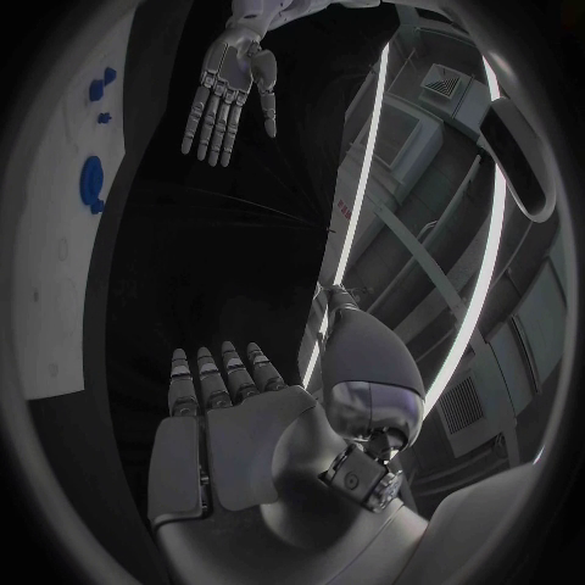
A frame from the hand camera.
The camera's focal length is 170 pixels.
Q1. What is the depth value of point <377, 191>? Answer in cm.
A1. The depth is 185.0 centimeters.

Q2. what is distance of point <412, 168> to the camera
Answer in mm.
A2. Estimated at 1399 millimeters.

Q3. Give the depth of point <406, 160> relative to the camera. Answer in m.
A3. About 1.421 meters.

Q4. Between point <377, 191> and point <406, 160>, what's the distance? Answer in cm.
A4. Roughly 52.3 centimeters in a straight line.

